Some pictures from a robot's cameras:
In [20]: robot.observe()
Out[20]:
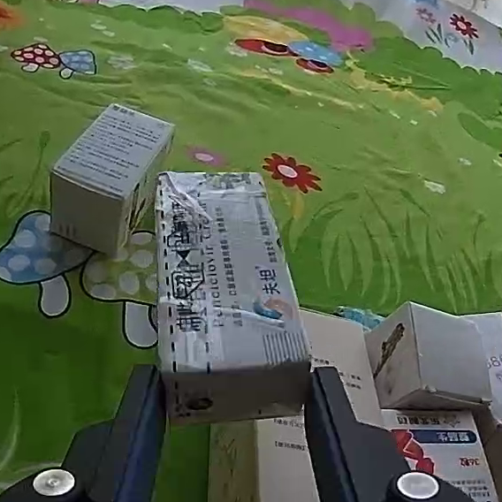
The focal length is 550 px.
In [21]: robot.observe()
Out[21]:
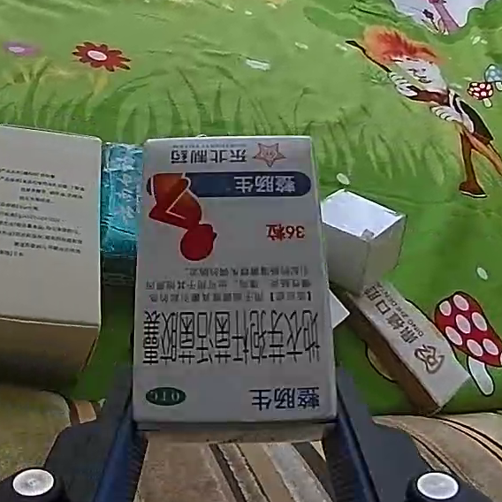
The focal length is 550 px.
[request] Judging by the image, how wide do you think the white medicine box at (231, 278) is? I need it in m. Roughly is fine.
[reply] 0.04 meters
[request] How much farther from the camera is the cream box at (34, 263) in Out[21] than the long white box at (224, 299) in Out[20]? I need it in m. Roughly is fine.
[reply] 0.05 meters
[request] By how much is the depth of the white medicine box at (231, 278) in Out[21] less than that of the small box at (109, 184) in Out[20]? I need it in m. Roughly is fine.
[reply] 0.14 meters
